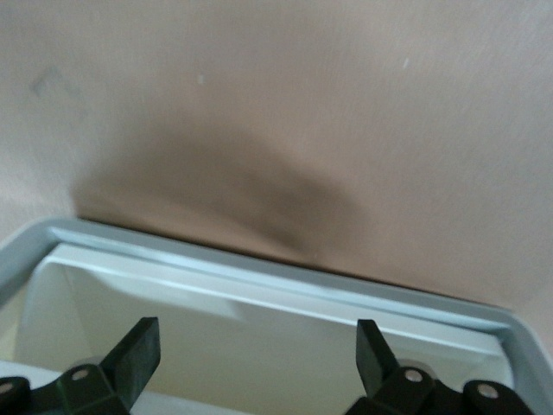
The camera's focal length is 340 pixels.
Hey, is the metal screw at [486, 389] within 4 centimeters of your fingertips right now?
nope
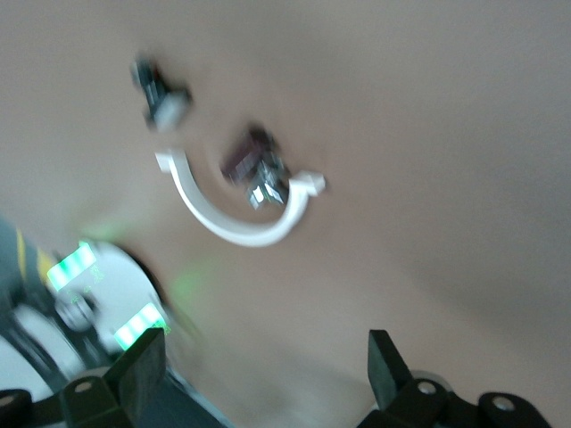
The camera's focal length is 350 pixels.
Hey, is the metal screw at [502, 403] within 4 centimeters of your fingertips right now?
nope
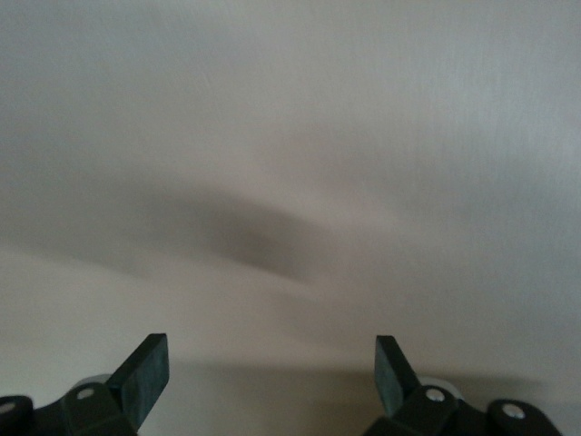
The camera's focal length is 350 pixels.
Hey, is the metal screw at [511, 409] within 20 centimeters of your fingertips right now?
yep
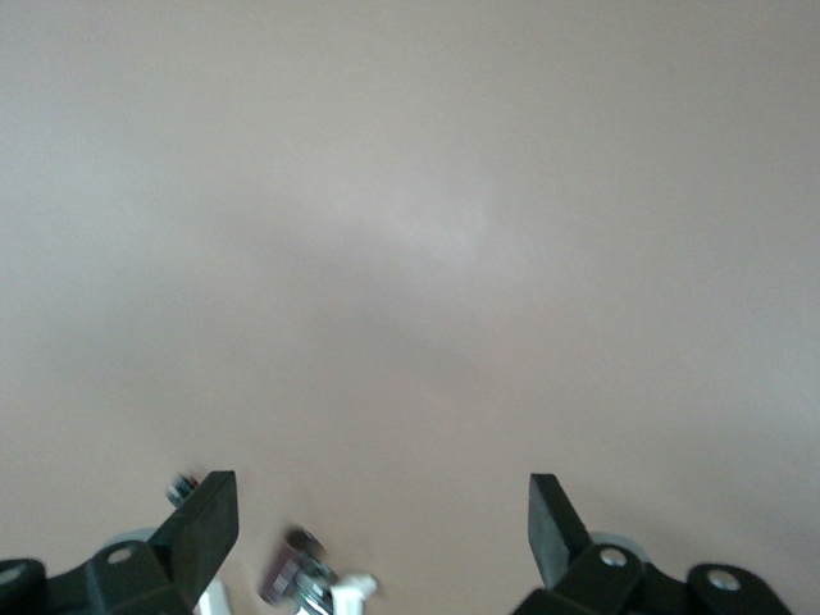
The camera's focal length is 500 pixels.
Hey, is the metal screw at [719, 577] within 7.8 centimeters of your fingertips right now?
nope
